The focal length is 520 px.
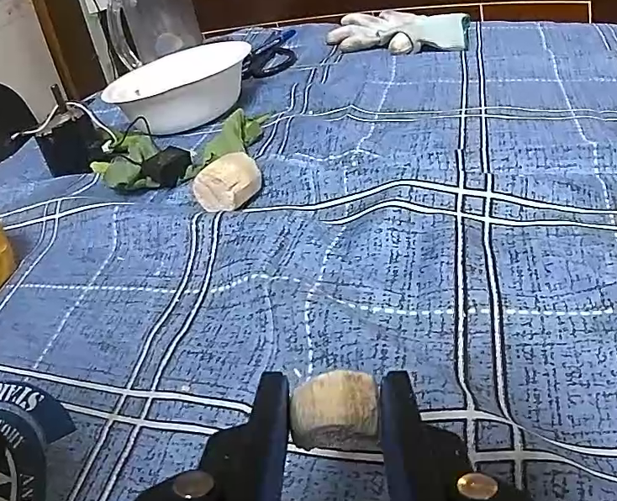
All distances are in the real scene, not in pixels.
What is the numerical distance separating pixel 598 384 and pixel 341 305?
11.8 centimetres

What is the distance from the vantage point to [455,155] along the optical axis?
32.2 centimetres

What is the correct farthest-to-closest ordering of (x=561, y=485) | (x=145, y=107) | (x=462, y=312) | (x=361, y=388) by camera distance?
1. (x=145, y=107)
2. (x=462, y=312)
3. (x=561, y=485)
4. (x=361, y=388)

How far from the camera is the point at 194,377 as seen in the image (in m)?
0.224

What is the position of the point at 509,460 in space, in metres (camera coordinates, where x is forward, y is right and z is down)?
(0.150, 0.065, 0.069)

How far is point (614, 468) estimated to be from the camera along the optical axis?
14.2 centimetres

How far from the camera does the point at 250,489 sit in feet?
0.251

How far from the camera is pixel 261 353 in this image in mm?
227

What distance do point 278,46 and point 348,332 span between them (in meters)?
0.506

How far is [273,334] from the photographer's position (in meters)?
0.233

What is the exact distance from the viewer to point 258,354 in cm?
22.6

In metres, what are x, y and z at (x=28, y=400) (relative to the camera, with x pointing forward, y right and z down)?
(0.231, -0.145, 0.076)

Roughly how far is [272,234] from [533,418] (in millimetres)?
172

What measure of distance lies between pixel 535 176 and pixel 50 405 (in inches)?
11.62

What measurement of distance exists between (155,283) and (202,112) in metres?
0.217

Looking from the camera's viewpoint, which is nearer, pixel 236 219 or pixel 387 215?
pixel 387 215

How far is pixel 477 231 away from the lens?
0.259 metres

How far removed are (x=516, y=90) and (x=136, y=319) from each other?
0.347 metres

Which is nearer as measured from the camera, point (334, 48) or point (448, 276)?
point (448, 276)

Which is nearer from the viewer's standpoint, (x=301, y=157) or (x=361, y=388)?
(x=361, y=388)

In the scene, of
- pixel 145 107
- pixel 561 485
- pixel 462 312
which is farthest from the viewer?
pixel 145 107

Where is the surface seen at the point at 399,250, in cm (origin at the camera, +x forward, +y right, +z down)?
(26.3, 4.7, 0.0)

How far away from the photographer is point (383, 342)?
21.3cm
